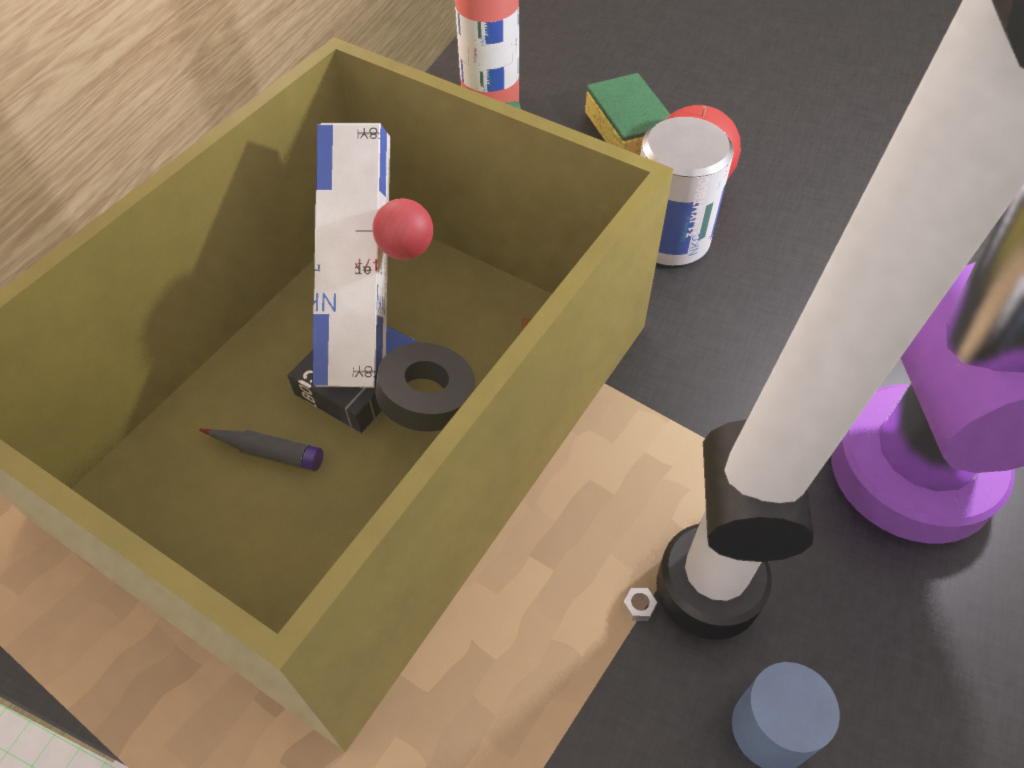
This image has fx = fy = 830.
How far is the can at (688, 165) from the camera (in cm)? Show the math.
True span ~ 12.1 cm
Opposite edges: (681, 117), (702, 256)
Span in the image = sqrt((702 - 681)**2 + (256 - 117)**2) = 141 px
Distance from the camera = focal length * true span / span in the image = 830 * 12.1 / 141 = 71.2 cm
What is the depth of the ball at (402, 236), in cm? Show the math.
True span ~ 4.1 cm
Opposite edges: (402, 199), (402, 259)
Span in the image = 259 - 199 = 60 px
Distance from the camera = focal length * true span / span in the image = 830 * 4.1 / 60 = 56.7 cm
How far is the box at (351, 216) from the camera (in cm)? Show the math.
True span ~ 19.0 cm
Opposite edges: (348, 386), (353, 124)
Span in the image = sqrt((353 - 348)**2 + (386 - 124)**2) = 262 px
Distance from the camera = focal length * true span / span in the image = 830 * 19.0 / 262 = 60.2 cm
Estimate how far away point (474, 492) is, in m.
0.505
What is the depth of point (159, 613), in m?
0.551
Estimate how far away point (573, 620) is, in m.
0.559
